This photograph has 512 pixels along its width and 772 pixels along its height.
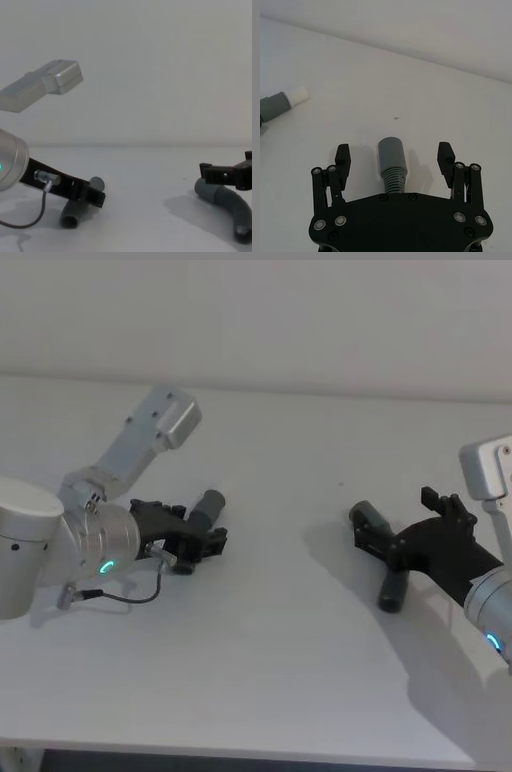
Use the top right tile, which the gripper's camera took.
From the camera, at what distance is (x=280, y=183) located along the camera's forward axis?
228 millimetres

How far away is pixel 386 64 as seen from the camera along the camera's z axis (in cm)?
37.3

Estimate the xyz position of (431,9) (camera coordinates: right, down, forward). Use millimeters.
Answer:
(76, -195, 340)

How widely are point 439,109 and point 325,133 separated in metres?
0.17

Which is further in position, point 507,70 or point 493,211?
point 507,70

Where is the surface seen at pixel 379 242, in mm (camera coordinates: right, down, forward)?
(-3, 53, 92)

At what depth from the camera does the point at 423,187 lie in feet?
0.77

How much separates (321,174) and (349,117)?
0.15 m

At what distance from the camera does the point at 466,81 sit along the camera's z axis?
14.01 inches

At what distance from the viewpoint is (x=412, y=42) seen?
395 millimetres

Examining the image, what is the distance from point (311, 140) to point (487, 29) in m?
0.32

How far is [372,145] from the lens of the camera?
0.880 feet

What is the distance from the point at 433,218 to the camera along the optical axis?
103 mm

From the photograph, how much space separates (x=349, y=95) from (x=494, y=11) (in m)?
0.26

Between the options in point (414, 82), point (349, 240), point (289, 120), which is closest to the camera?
point (349, 240)

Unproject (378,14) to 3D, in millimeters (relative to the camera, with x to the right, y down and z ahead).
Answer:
(-13, -205, 378)

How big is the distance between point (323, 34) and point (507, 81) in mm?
368

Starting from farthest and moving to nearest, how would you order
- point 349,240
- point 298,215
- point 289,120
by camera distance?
point 289,120 > point 298,215 > point 349,240

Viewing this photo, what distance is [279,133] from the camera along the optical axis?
26.9 centimetres

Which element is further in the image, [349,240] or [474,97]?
[474,97]

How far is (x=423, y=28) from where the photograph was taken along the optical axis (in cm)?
36.9

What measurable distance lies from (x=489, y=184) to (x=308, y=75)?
31.2cm

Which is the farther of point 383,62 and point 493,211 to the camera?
point 383,62
